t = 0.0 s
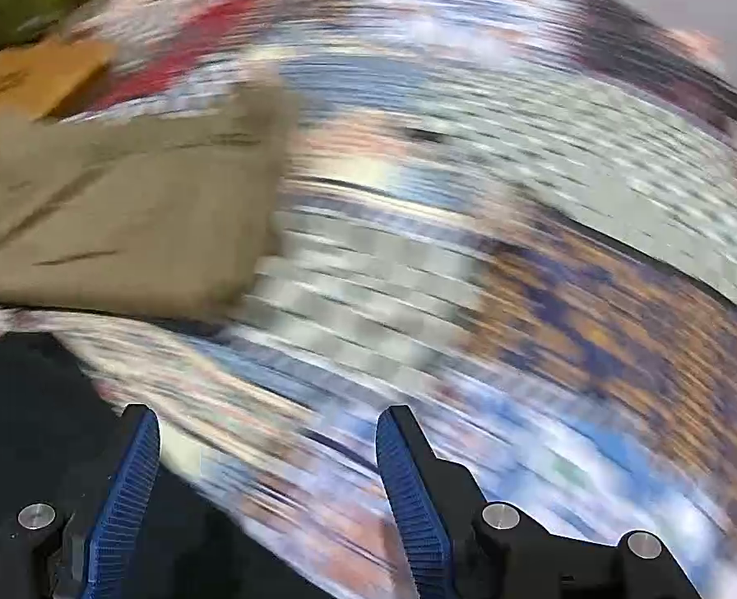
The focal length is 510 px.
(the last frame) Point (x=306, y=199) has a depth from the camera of 11 inches.
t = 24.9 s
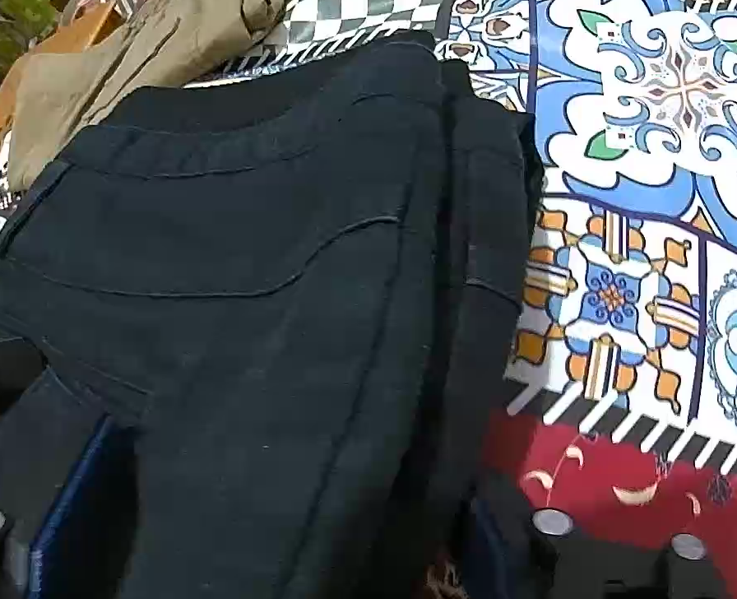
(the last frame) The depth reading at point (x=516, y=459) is 5 inches.
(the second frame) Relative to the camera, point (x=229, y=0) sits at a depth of 10 inches.
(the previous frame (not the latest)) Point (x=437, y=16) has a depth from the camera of 18 inches.
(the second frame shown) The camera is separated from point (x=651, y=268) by 6 inches.
